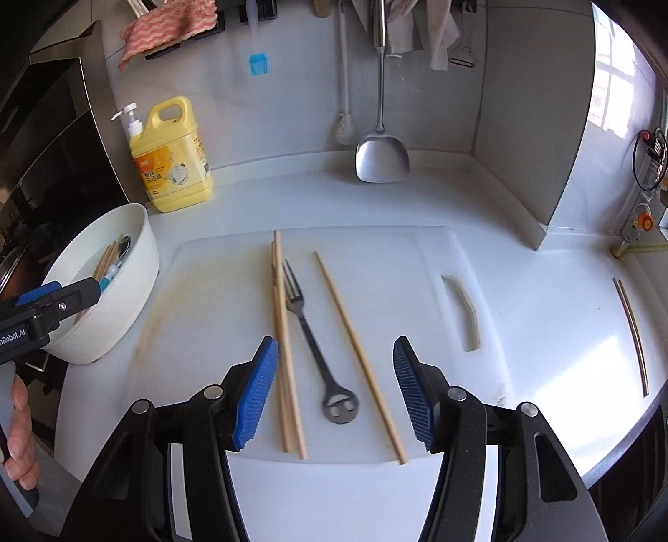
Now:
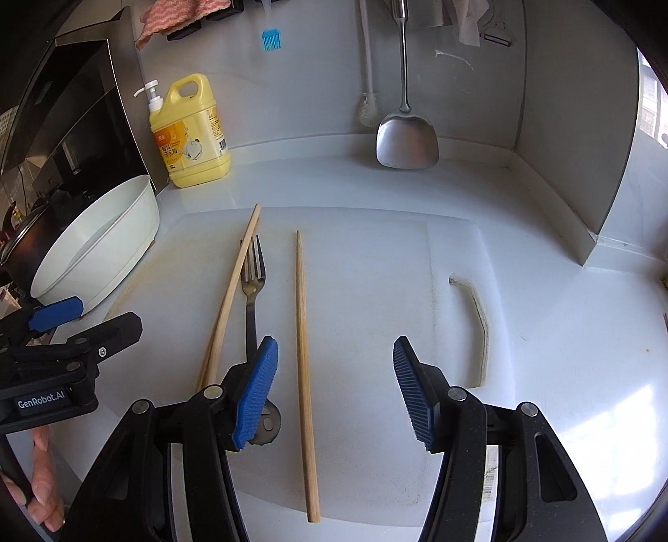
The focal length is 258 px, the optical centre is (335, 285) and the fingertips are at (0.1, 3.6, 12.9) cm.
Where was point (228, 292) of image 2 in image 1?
[280, 312]
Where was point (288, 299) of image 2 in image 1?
[330, 312]
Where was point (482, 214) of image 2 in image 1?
[453, 218]
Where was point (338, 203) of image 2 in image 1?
[334, 221]
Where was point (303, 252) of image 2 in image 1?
[327, 270]
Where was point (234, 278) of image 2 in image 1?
[282, 299]
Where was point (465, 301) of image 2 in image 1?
[454, 291]
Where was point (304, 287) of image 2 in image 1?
[340, 300]
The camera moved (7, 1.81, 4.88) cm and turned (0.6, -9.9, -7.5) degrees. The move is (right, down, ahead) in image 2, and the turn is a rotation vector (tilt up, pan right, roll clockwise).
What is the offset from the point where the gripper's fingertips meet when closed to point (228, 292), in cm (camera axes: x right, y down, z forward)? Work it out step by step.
Same point in image 1: (280, 312)
Lens distortion: small
Corrected for the turn = (280, 312) rotated by (-0.6, 9.9, 7.5) degrees = (322, 310)
Parallax in x = 322 - 228 = 94 px
Pixels from centre = 322 - 335 = -13 px
Depth = (focal length * move right - pixels from centre * move ahead) / parallax = (258 * 7 - (-13) * 4.88) / 94 = (1806 - (-63.44)) / 94 = 1869.44 / 94 = 19.9 cm
Right of the camera ~ -8.8 cm
Down from the camera ~ 0.6 cm
From the fingertips = (right, down, depth) - fingertips = (-8.8, 0.6, 19.9) - (0.1, 3.6, 12.9) = (-8.9, -3.0, 7.0) cm
Between the fingers? no
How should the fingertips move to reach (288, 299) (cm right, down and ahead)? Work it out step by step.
Same point in image 1: (330, 312)
Lens distortion: small
Corrected for the turn = (330, 312) rotated by (-0.6, 9.9, 7.5) degrees = (371, 317)
Parallax in x = 371 - 288 = 83 px
Pixels from centre = 371 - 335 = 36 px
Depth = (focal length * move right - pixels from centre * move ahead) / parallax = (258 * 7 - 36 * 4.88) / 83 = (1806 - 175.68) / 83 = 1630.32 / 83 = 19.6 cm
Right of the camera = (x - centre x) * depth / focal length = (288 - 335) * 19.6 / 258 = -3.6 cm
Down from the camera = (y - centre y) * depth / focal length = (299 - 285) * 19.6 / 258 = 1.1 cm
From the fingertips = (right, down, depth) - fingertips = (-3.6, 1.1, 19.6) - (0.1, 3.6, 12.9) = (-3.7, -2.5, 6.7) cm
Between the fingers? no
